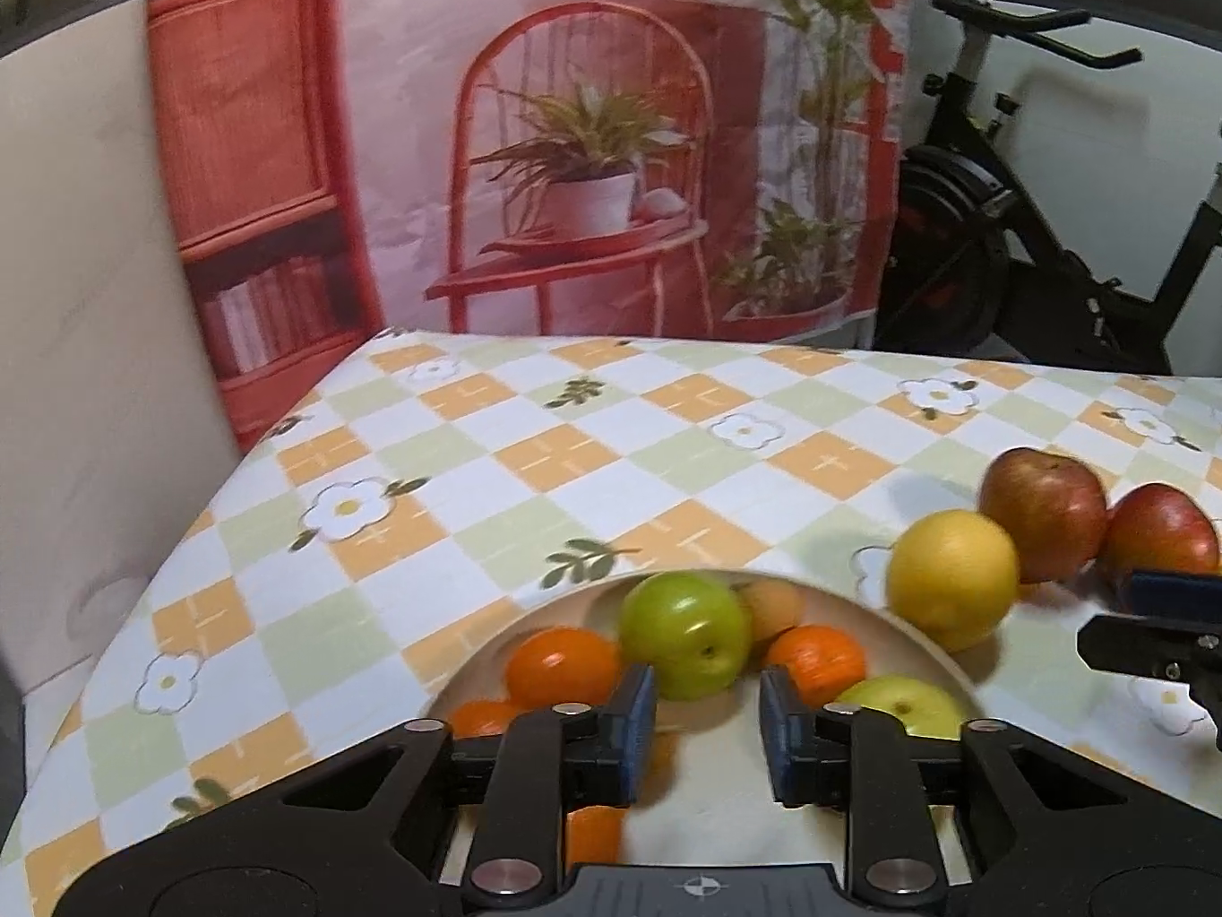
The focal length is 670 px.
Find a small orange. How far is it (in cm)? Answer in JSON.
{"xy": [560, 665], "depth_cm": 21.4}
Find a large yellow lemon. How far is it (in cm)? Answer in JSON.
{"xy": [952, 580], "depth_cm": 24.0}
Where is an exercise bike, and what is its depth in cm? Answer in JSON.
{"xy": [952, 285], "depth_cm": 131.6}
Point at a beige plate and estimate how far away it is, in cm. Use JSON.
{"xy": [704, 815], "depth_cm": 20.6}
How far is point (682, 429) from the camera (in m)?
0.41
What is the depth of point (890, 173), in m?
1.19
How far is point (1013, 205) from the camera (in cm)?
114.1
